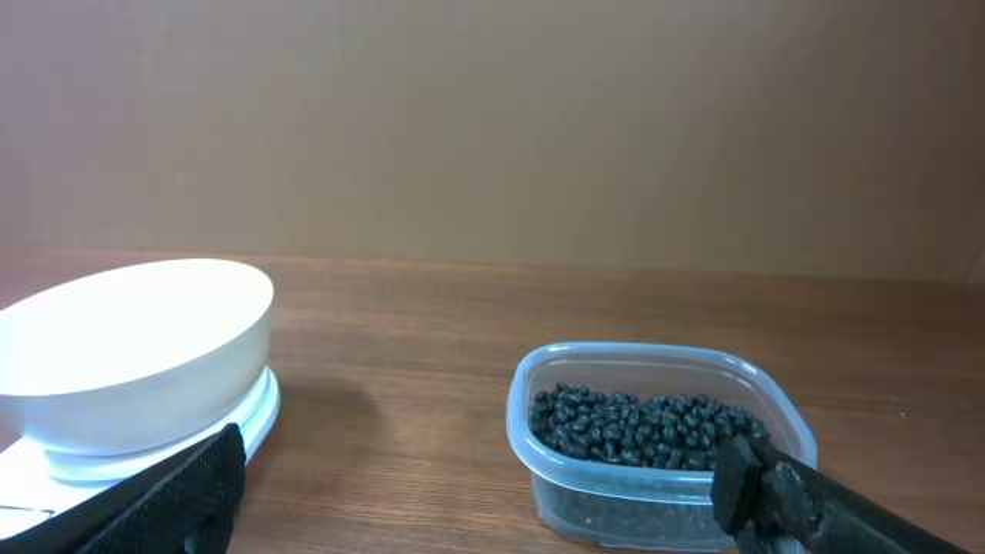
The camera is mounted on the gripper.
Only counting the approach direction, the white scale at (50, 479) is forward of the fingertip plane by 14.5 centimeters.
For the TCP to aim directly at the white scale, the required in-plane correction is 26.3 centimeters to the left and 16.3 centimeters down.
Only counting the approach direction, the bowl at (134, 345) is forward of the fingertip plane by 24.5 centimeters.
Relative to the end effector, the bowl at (134, 345) falls on the left.
